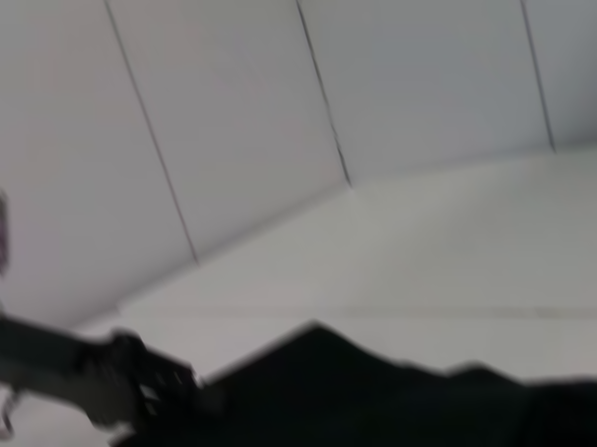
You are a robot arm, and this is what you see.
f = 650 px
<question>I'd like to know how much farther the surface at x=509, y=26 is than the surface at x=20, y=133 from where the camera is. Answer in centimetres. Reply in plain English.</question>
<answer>The surface at x=509, y=26 sits 13.6cm further back.</answer>
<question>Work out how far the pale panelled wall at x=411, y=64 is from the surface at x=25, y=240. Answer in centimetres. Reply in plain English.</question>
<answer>65.8cm or so.</answer>
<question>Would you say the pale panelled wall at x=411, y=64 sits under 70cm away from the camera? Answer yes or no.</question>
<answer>no</answer>
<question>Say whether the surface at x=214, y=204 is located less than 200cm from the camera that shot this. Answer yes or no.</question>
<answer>yes</answer>
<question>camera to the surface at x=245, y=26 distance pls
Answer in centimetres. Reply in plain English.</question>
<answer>It's 110.0cm away.</answer>
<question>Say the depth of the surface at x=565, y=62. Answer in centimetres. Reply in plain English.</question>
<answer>Looks like 94.6cm.</answer>
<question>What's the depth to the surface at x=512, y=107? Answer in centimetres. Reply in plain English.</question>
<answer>101.9cm from the camera.</answer>
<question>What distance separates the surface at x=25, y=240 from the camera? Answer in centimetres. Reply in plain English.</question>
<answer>Depth: 83.8cm.</answer>
